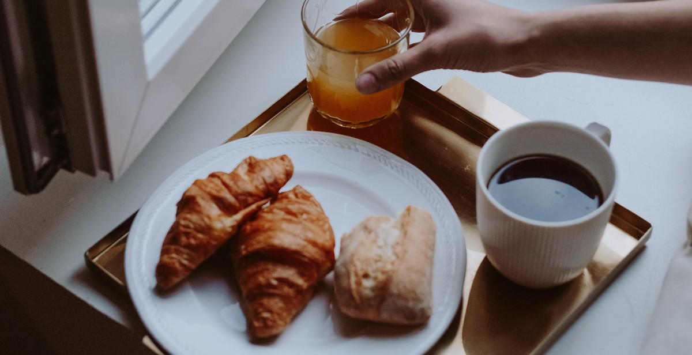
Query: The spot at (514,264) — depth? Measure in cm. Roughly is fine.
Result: It's 65 centimetres away.
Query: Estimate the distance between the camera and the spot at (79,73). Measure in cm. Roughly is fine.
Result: Approximately 56 centimetres.
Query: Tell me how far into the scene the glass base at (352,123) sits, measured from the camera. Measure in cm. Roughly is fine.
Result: 78 centimetres, roughly.
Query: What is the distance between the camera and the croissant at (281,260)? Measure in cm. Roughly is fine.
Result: 65 centimetres from the camera.
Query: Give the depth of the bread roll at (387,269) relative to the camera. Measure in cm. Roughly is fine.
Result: Close to 63 centimetres.
